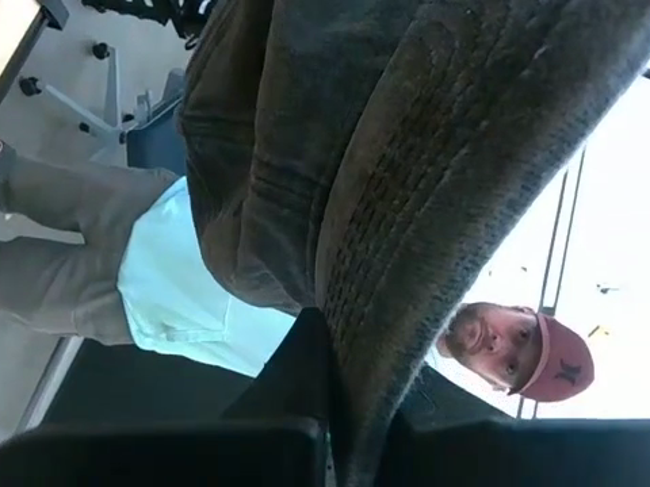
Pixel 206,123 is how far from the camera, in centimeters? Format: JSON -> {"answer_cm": 15.4}
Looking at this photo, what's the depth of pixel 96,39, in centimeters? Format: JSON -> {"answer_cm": 166.2}
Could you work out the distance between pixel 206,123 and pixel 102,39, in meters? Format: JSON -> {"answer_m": 1.918}
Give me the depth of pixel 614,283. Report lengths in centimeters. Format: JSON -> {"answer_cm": 290.9}
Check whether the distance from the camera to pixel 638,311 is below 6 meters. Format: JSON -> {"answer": true}
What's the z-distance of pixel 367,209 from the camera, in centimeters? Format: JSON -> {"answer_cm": 9.3}
